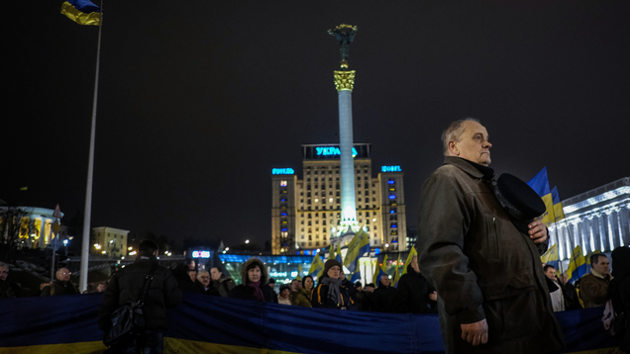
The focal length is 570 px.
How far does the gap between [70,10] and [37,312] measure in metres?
20.3

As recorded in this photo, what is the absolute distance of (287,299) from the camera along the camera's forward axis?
14.7m

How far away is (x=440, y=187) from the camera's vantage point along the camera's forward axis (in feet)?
11.4

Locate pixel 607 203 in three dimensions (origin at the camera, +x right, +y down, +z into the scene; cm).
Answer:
(4111, 369, 7839)

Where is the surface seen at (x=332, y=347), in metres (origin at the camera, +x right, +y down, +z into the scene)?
(0.23, 2.23, 7.38)

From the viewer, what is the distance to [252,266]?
9.69 meters

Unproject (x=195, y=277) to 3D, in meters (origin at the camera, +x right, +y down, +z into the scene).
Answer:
(-2.76, 2.33, 13.18)

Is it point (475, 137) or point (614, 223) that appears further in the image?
point (614, 223)

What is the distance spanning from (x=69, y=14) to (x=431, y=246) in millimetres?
25348

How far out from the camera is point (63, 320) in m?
7.87

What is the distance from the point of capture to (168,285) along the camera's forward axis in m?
6.91

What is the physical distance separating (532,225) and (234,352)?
17.0 feet

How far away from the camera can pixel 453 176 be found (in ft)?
11.6

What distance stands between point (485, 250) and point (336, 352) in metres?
4.43

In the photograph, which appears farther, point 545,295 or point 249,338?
point 249,338

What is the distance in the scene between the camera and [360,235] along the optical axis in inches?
996

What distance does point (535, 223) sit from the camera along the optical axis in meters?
3.52

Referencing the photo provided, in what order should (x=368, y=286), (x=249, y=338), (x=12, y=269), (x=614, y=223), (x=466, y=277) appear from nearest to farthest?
1. (x=466, y=277)
2. (x=249, y=338)
3. (x=368, y=286)
4. (x=12, y=269)
5. (x=614, y=223)

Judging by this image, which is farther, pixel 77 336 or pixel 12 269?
pixel 12 269

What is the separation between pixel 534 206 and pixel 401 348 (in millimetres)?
4462

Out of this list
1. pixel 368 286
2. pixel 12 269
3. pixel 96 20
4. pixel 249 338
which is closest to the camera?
pixel 249 338

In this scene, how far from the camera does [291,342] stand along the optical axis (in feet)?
24.6

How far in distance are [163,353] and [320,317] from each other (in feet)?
7.24
